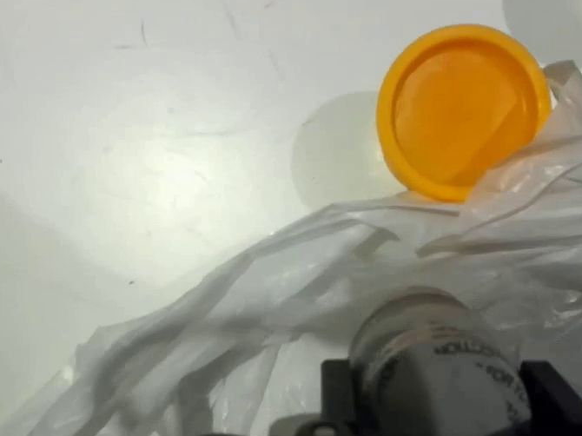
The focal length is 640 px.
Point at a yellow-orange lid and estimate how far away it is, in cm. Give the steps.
Location: (464, 99)
Opposite edges: (388, 166), (522, 46)
Size in pixels = sqrt((522 - 388)^2 + (166 - 46)^2) = 180 px
Real size ≈ 5.0 cm
Distance = focal length * real size / size in pixels = 640 * 5.0 / 180 = 17.8 cm
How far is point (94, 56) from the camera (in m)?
0.239
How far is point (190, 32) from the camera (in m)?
0.238
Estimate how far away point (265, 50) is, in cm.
23.8
